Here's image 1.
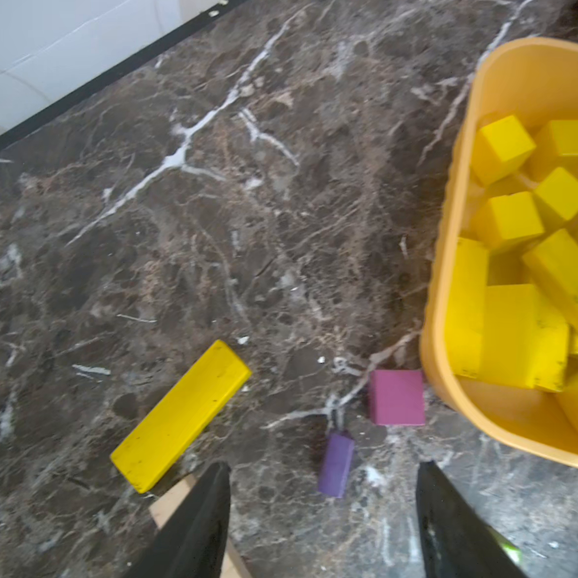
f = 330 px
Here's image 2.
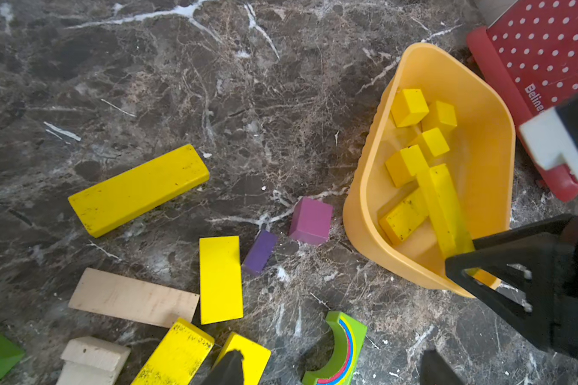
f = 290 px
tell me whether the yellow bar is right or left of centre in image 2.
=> left
